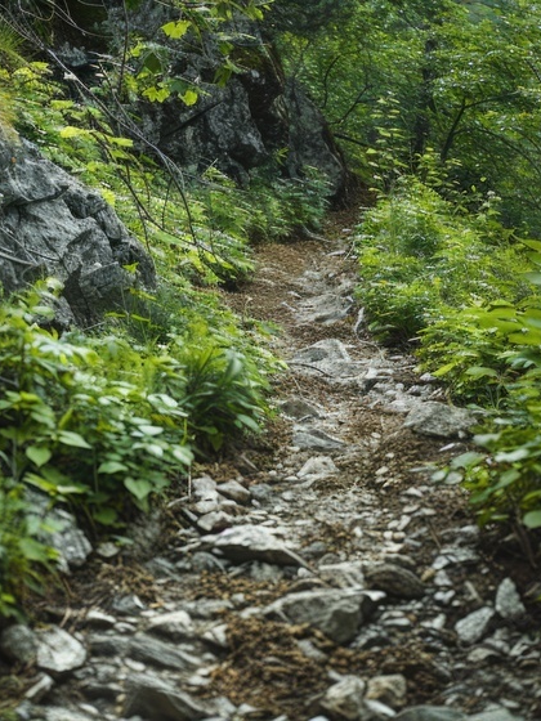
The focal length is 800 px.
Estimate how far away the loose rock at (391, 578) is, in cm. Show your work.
Endpoints: (364, 572), (425, 590)
Physical span: about 28.6 cm
Span in the image = sqrt((425 - 364)^2 + (590 - 572)^2) = 64 px
Distance from the camera = focal length * physical span / span in the image = 800 * 28.6 / 64 = 357.5 cm
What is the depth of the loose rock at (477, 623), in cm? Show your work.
Endpoints: (457, 637), (495, 612)
Physical span: about 18.8 cm
Span in the image = sqrt((495 - 457)^2 + (637 - 612)^2) = 45 px
Distance from the camera = focal length * physical span / span in the image = 800 * 18.8 / 45 = 334.2 cm
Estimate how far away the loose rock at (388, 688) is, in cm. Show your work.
Endpoints: (365, 691), (407, 691)
Physical span: about 15.6 cm
Span in the image = 407 - 365 = 42 px
Distance from the camera = focal length * physical span / span in the image = 800 * 15.6 / 42 = 297.1 cm
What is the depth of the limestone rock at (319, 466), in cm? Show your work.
Endpoints: (298, 470), (337, 469)
Physical span: about 24.0 cm
Span in the image = sqrt((337 - 298)^2 + (470 - 469)^2) = 39 px
Distance from the camera = focal length * physical span / span in the image = 800 * 24.0 / 39 = 492.3 cm
